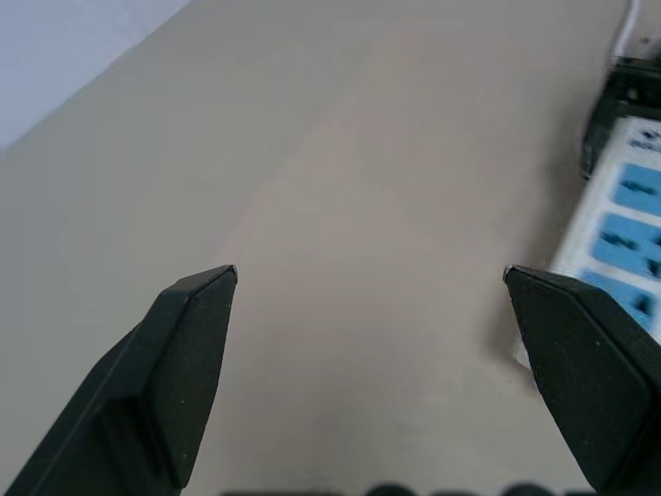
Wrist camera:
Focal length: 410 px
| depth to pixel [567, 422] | 0.08m |
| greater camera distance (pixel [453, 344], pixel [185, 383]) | pixel [453, 344] |
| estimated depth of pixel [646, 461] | 0.06m |
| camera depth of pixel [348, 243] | 0.30m |
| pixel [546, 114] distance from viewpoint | 0.33m |
